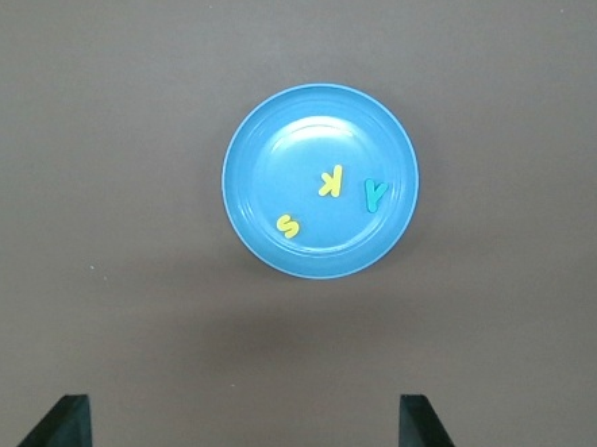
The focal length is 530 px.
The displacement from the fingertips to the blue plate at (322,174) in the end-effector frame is 5.3 cm to the right, 6.3 cm up and 38.6 cm forward.
